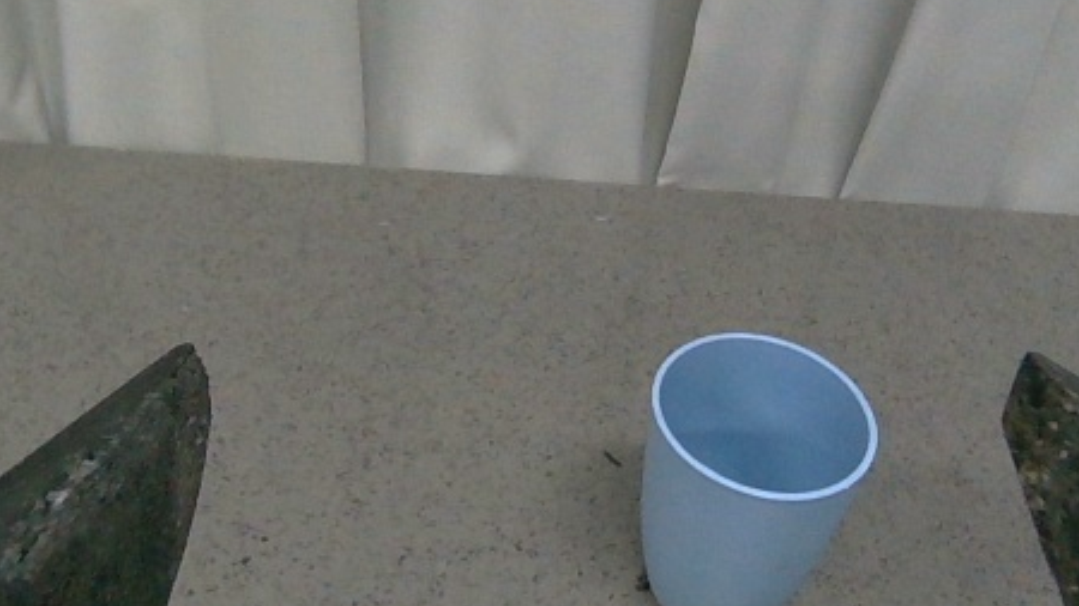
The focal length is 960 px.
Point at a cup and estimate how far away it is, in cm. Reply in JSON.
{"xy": [761, 444], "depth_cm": 39.0}
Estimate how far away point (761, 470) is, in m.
0.394
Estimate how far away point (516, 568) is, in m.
0.396
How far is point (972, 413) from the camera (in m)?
0.492
